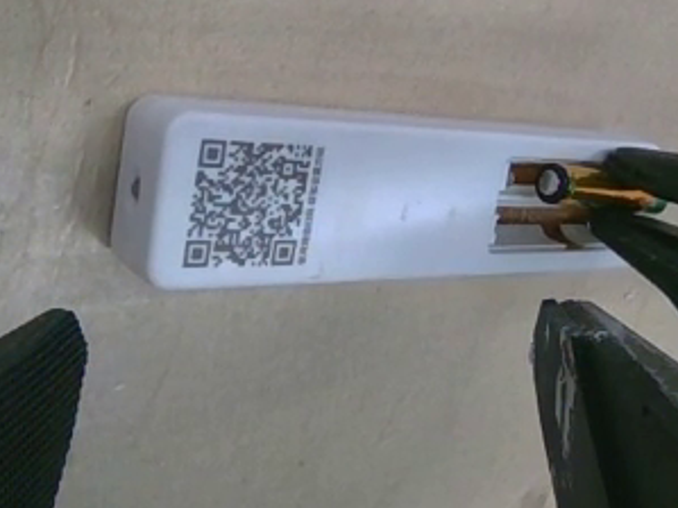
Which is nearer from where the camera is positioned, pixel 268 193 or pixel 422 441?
pixel 268 193

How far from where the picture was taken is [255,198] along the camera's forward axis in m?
0.192

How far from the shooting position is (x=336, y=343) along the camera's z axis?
0.813ft

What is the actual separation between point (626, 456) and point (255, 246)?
100 mm

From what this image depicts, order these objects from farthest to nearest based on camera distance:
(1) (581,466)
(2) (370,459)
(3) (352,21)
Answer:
(2) (370,459)
(3) (352,21)
(1) (581,466)

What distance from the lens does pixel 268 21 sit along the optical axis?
205 mm

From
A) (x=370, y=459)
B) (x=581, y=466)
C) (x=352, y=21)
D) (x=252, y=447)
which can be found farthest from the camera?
(x=370, y=459)

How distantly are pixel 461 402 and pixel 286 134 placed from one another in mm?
120

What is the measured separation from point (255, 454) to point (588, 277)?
0.116 m

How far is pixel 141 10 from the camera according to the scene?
18.9 cm

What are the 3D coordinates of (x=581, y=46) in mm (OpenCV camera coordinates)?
(67, -57, 261)

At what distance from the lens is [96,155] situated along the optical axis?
195 mm

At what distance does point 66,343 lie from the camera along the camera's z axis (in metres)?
0.141

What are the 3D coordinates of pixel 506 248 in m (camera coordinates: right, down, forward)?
(0.042, -0.002, 0.242)

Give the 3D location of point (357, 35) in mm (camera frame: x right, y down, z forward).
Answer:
(4, -50, 219)

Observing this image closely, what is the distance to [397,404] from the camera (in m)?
0.267

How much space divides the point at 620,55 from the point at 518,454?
4.94 inches

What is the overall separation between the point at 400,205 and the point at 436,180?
0.036 ft

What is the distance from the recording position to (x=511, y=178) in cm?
23.4

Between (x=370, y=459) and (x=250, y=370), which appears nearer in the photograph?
(x=250, y=370)

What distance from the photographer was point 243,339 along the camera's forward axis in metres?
0.231

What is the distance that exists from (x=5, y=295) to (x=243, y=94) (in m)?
0.063
